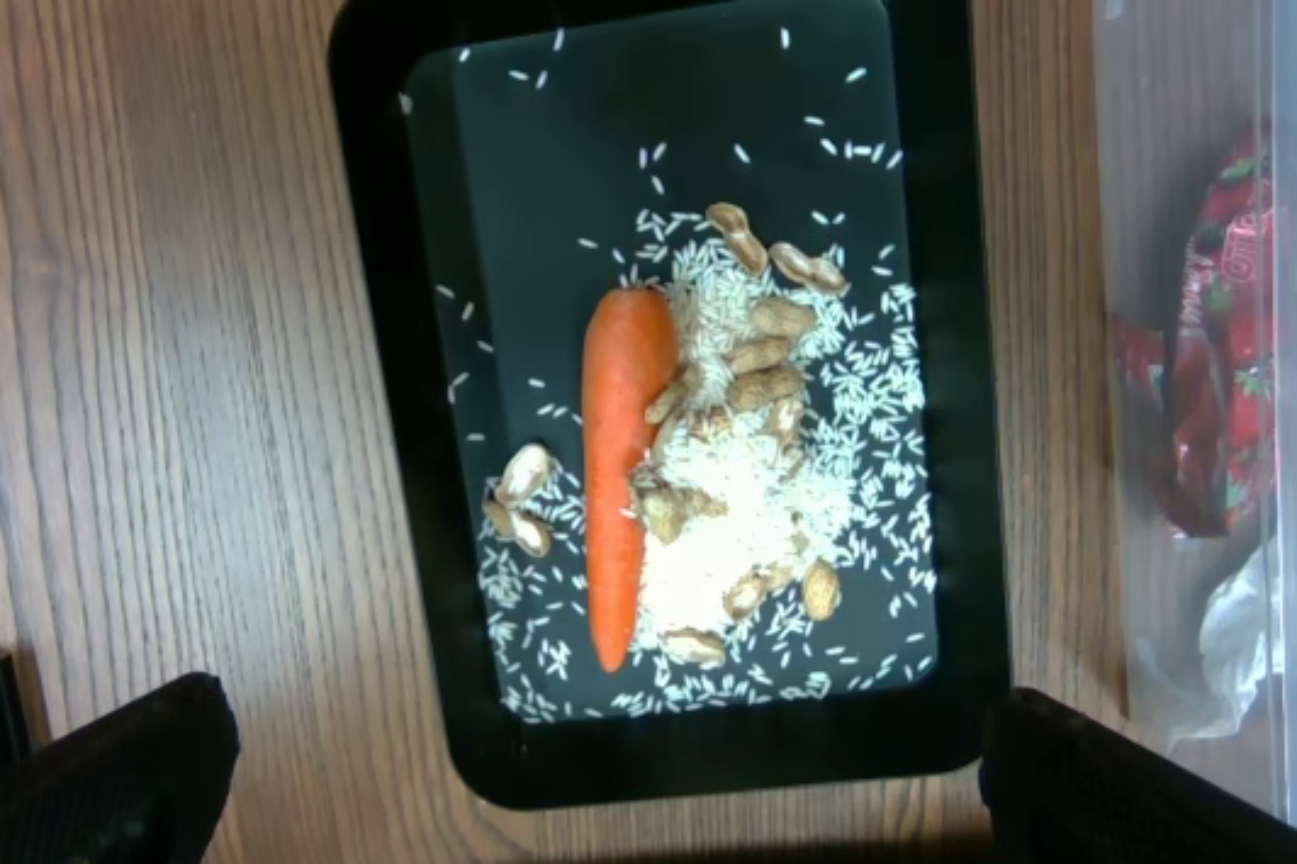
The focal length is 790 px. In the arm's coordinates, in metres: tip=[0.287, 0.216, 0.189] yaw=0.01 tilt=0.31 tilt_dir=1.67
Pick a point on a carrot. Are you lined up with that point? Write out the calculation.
Carrot: at (621, 463)
Spot straight below the gripper: (622, 469)
Error right in the picture ≈ -0.001 m
Error up in the picture ≈ 0.002 m
Picture right, in the arm's axes = (cos(yaw), sin(yaw)) = (cos(0.01), sin(0.01)) = (1.000, 0.010)
Picture up, in the arm's axes = (-sin(yaw), cos(yaw)) = (-0.010, 1.000)
Move = error right * picture right + error up * picture up = -0.001 * (1.000, 0.010) + 0.002 * (-0.010, 1.000) = (-0.001, 0.002) m
New position = tip + move = (0.287, 0.216) + (-0.001, 0.002) = (0.286, 0.218) m
Distance to move = sqrt((-0.001)^2 + 0.002^2) = 0.002 m
Lined up (within 0.02 m)? 0.002 < 0.02, so yes
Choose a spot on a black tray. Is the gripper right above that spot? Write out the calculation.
Black tray: at (410, 366)
Spot straight below the gripper: (622, 469)
Error right in the picture ≈ -0.076 m
Error up in the picture ≈ 0.032 m
Picture right, in the arm's axes = (cos(yaw), sin(yaw)) = (cos(0.01), sin(0.01)) = (1.000, 0.010)
Picture up, in the arm's axes = (-sin(yaw), cos(yaw)) = (-0.010, 1.000)
Move = error right * picture right + error up * picture up = -0.076 * (1.000, 0.010) + 0.032 * (-0.010, 1.000) = (-0.076, 0.031) m
New position = tip + move = (0.287, 0.216) + (-0.076, 0.031) = (0.211, 0.247) m
Distance to move = sqrt((-0.076)^2 + 0.031^2) = 0.082 m
Lined up (within 0.02 m)? 0.082 >= 0.02, so no
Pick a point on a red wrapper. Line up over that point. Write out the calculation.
Red wrapper: at (1230, 366)
Spot straight below the gripper: (622, 469)
Error right in the picture ≈ 0.177 m
Error up in the picture ≈ 0.038 m
Picture right, in the arm's axes = (cos(yaw), sin(yaw)) = (cos(0.01), sin(0.01)) = (1.000, 0.010)
Picture up, in the arm's axes = (-sin(yaw), cos(yaw)) = (-0.010, 1.000)
Move = error right * picture right + error up * picture up = 0.177 * (1.000, 0.010) + 0.038 * (-0.010, 1.000) = (0.177, 0.040) m
New position = tip + move = (0.287, 0.216) + (0.177, 0.040) = (0.464, 0.256) m
Distance to move = sqrt(0.177^2 + 0.040^2) = 0.181 m
Already lined up (within 0.02 m)? 0.181 >= 0.02, so no
